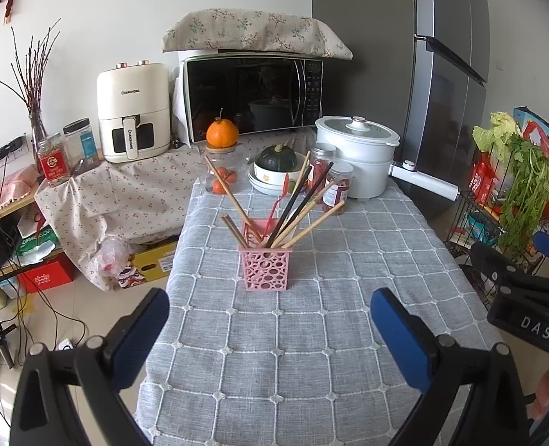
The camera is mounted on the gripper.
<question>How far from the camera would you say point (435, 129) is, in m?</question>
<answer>0.647 m.</answer>
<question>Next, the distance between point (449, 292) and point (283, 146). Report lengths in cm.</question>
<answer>52.9 cm.</answer>
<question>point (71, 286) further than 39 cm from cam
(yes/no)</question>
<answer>Yes.</answer>
